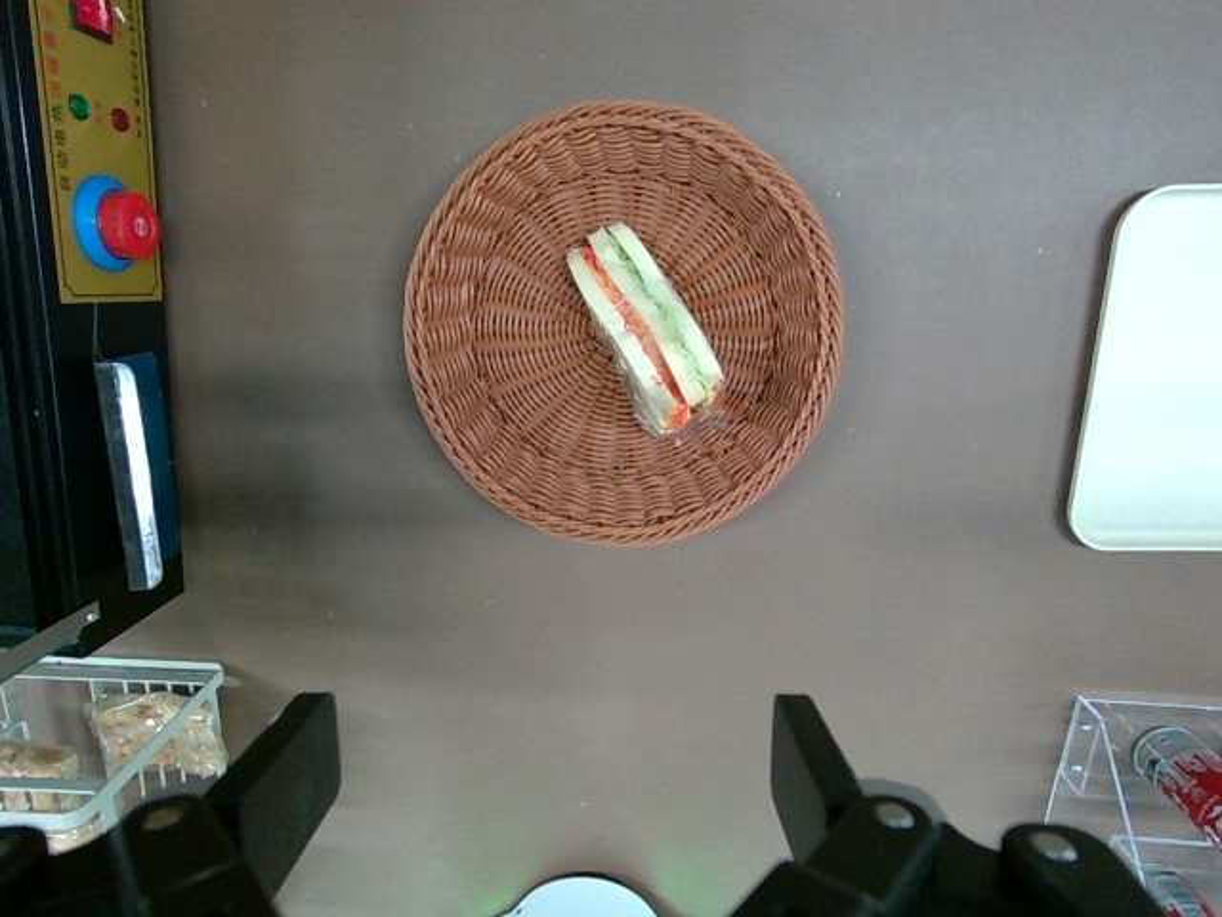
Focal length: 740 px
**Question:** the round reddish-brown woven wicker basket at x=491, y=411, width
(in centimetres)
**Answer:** 29.3 centimetres

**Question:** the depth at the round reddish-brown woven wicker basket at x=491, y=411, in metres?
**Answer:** 0.552 metres

